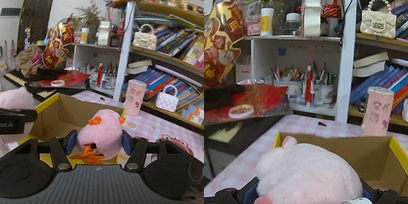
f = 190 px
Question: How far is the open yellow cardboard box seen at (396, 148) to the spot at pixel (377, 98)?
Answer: 22.3 centimetres

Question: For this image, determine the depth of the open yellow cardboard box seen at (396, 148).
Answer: 32.8 centimetres

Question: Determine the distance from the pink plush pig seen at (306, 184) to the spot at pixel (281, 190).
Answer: 1.3 centimetres

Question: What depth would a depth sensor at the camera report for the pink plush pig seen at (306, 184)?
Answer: 9.0 centimetres

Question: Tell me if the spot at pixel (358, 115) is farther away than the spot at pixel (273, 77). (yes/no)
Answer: no

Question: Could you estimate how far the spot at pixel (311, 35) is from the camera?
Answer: 59.4 centimetres

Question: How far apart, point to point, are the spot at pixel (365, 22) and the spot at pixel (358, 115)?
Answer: 33.4 centimetres

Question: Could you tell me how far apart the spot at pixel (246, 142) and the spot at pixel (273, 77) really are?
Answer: 45.8 centimetres

